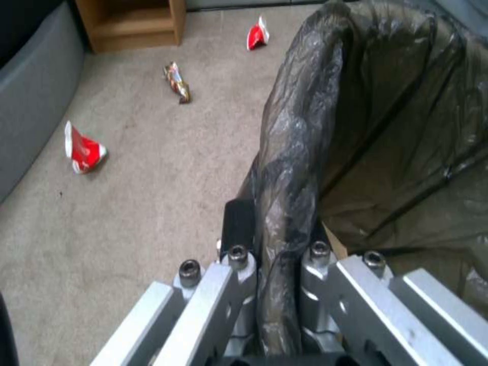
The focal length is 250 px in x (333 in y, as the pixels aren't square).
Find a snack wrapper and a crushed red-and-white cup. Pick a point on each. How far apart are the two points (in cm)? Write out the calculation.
Snack wrapper: pixel (180, 87), depth: about 91.1 cm
Crushed red-and-white cup: pixel (258, 36), depth: about 108.5 cm
Gap across the image: about 36.7 cm
Depth gap = 108.5 - 91.1 = 17.4 cm
Straight-line distance = sqrt(gap across the image^2 + depth gap^2) = sqrt(36.7^2 + 17.4^2) = 40.6 cm
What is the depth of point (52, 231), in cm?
60.8
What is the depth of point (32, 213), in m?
0.64
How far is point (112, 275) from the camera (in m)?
0.55
